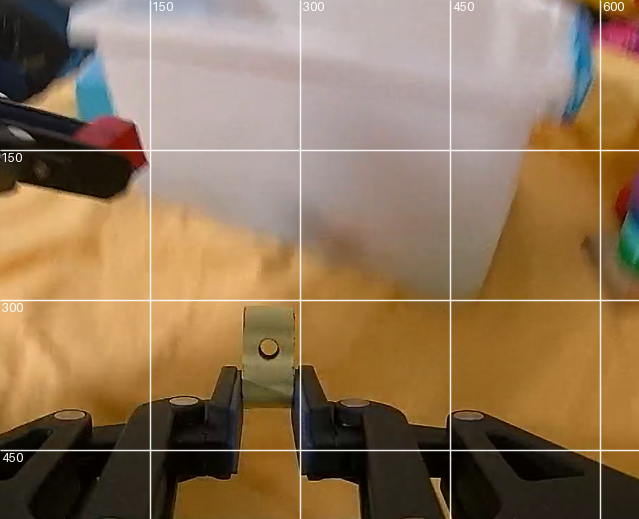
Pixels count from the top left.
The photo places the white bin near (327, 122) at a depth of 23 centimetres.
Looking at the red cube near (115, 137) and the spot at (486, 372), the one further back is the spot at (486, 372).
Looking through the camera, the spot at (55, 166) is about 13 centimetres away.
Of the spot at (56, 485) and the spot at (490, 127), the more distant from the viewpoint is the spot at (490, 127).
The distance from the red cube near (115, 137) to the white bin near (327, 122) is 11 centimetres.
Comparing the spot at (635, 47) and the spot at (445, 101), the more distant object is the spot at (635, 47).
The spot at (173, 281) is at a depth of 28 centimetres.
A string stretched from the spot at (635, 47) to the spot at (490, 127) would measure 35 centimetres.
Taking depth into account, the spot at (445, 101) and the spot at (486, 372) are 13 centimetres apart.
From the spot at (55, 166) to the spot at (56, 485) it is 9 centimetres.
